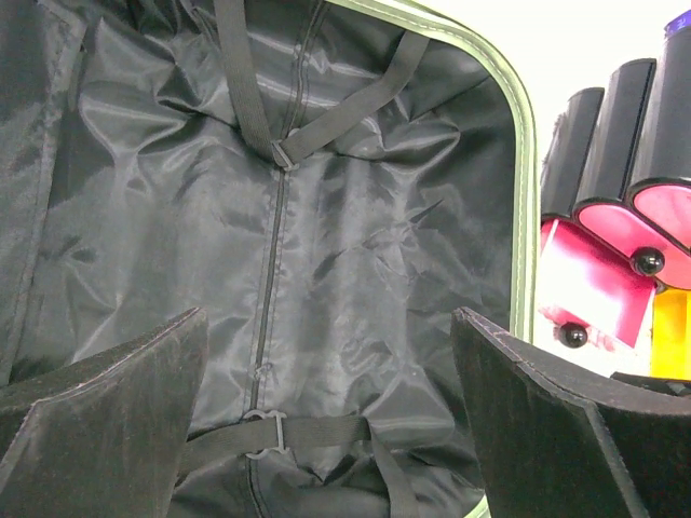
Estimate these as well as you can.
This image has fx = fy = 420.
How far off is pixel <153, 235> from pixel <598, 151>?
Options: 1519 mm | 439 mm | 817 mm | 236 mm
Answer:
439 mm
How far into the scene is pixel <598, 151>, counting from the camera?
Options: 655 mm | 437 mm
Answer:
437 mm
Quick sanity check: pixel <171, 446> more than 300 mm out from the camera?
Options: Yes | No
Answer:
No
Estimate the real-world distance between pixel <513, 346> and pixel <171, 446>.
Options: 49 mm | 95 mm
Answer:
95 mm
camera to pixel <513, 346> distance pls
Options: 103 mm | 59 mm
Answer:
103 mm
